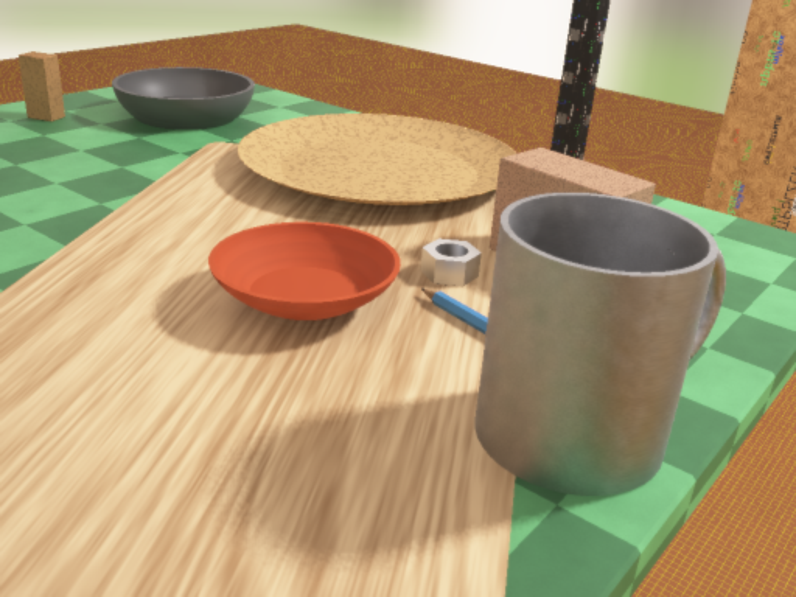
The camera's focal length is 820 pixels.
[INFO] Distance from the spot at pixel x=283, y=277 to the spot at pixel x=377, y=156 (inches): 10.3 inches
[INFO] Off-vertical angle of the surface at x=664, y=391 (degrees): 0°
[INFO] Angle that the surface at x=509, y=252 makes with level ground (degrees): 90°
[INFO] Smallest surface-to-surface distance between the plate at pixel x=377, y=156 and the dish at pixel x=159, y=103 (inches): 2.2 inches
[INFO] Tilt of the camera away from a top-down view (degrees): 63°
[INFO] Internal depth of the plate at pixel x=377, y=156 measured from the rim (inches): 0.6 inches
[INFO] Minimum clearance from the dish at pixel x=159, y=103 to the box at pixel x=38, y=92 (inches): 1.8 inches
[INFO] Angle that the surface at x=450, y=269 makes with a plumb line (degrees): 1°
